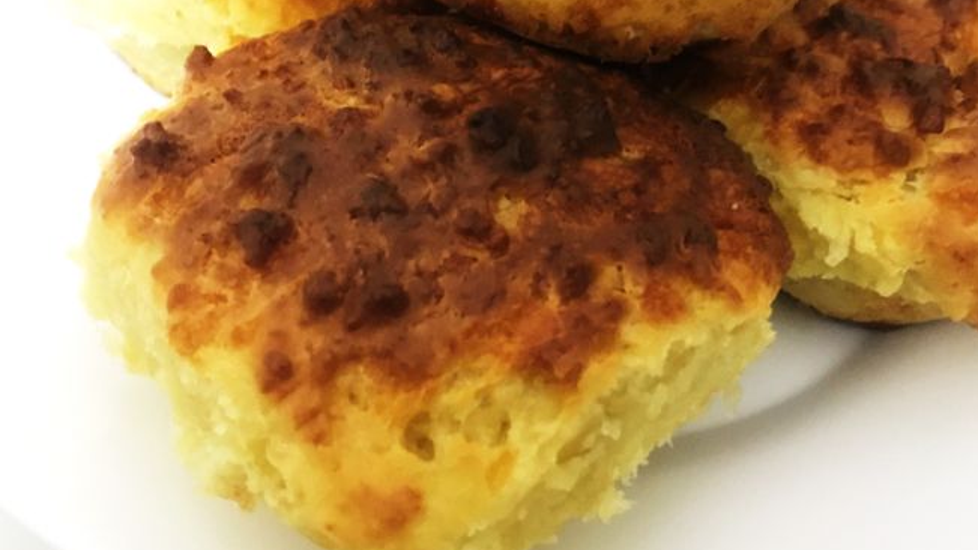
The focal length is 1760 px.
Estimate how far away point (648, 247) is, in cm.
21.3
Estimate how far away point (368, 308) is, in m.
0.199
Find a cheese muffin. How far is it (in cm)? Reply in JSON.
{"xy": [428, 281], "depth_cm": 20.3}
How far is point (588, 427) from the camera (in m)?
0.204
